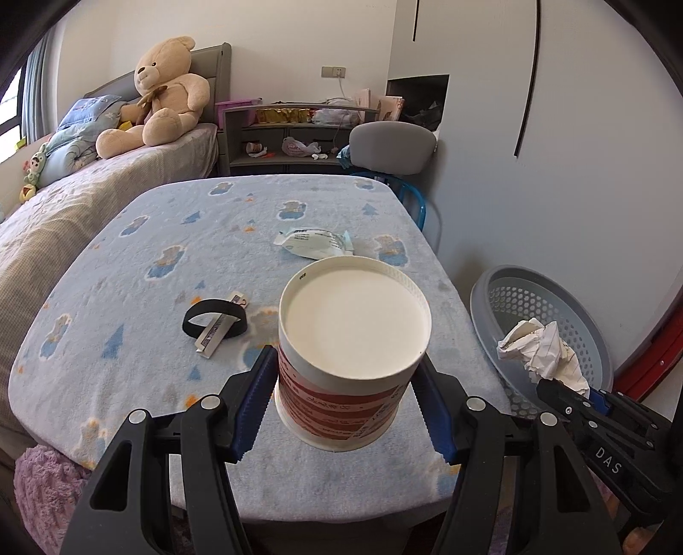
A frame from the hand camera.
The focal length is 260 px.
Input: Going by depth from the camera, is the point at (442, 122) the nearer one relative to the point at (420, 170)?
Output: yes
Input: Estimate the real-world distance between the point at (542, 155) and the point at (420, 170). In centimetres, please. No need to be exact.
Output: The distance of the point at (542, 155) from the point at (420, 170) is about 64 cm.
Input: In this picture, how far from the camera is the point at (229, 314) in centimetres? No need to be exact.
Output: The distance between the lens and the point at (229, 314) is 23 cm.
